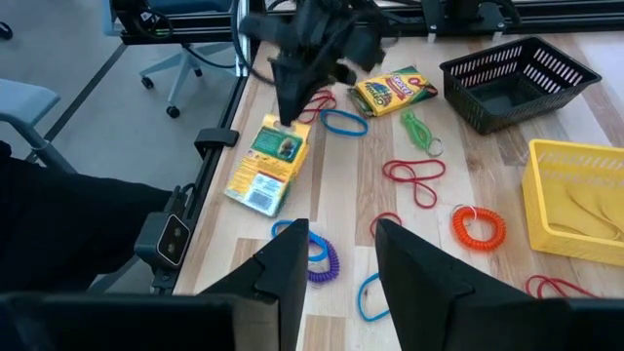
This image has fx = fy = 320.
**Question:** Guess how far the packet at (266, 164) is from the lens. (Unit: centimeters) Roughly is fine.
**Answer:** roughly 38 cm

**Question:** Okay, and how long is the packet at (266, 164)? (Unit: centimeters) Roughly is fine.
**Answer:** roughly 11 cm

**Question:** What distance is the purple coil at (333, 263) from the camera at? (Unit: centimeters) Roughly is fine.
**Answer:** roughly 33 cm

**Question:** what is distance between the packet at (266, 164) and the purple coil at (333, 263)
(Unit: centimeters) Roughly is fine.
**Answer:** roughly 14 cm

